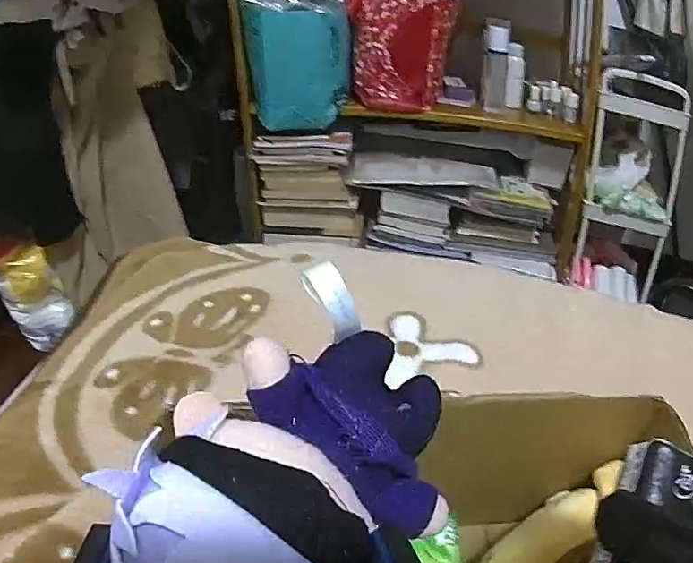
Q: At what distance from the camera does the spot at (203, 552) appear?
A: 0.086 m
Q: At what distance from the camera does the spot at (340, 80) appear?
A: 1.018 m
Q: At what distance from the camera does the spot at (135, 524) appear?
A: 0.088 m
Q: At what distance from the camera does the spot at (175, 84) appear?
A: 1.072 m
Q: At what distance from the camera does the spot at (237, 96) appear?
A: 1.109 m
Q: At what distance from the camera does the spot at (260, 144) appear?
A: 1.077 m
